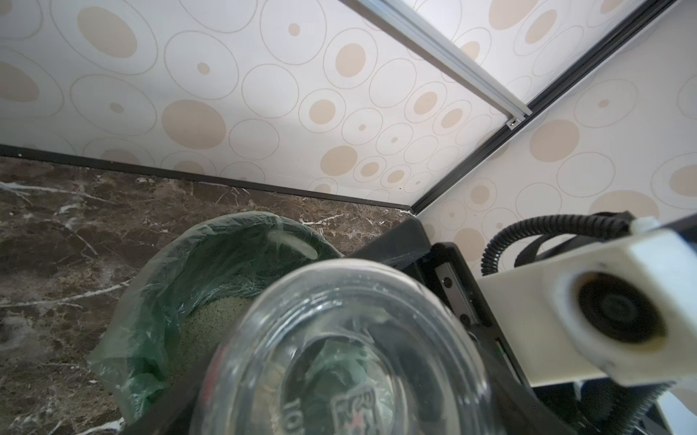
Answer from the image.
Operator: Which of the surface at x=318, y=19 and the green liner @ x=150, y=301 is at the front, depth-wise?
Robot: green liner @ x=150, y=301
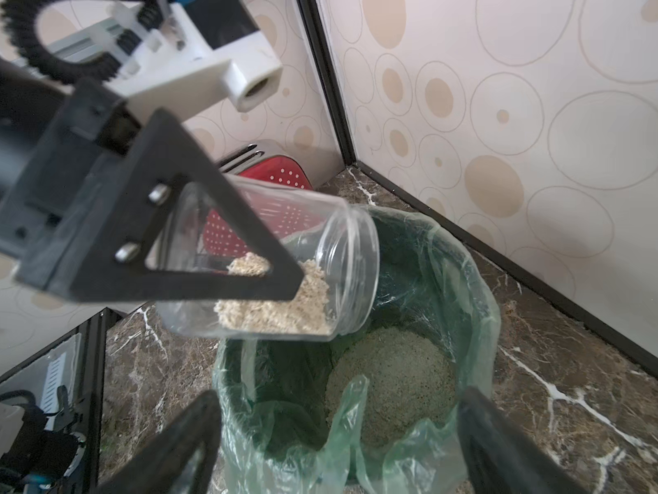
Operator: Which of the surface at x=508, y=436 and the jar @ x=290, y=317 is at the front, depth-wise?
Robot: surface at x=508, y=436
